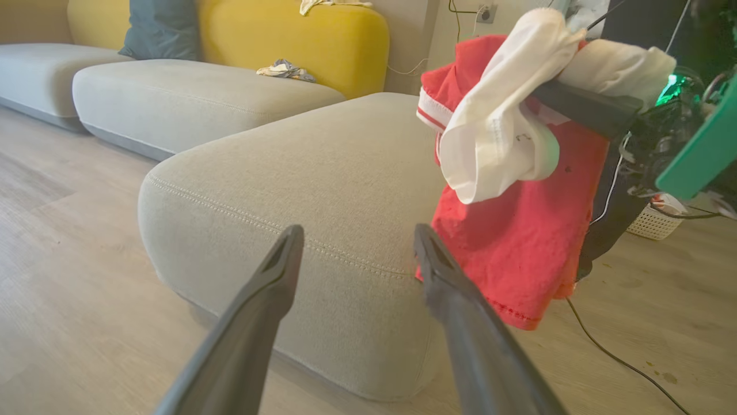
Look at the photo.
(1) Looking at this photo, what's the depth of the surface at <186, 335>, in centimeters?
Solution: 56.9 cm
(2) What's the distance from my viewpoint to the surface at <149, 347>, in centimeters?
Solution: 53.5 cm
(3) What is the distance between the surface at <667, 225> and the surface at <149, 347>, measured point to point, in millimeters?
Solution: 1708 mm
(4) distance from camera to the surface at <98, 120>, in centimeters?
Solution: 110.7 cm
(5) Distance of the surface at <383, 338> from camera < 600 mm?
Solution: yep
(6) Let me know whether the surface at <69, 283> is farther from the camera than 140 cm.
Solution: nope
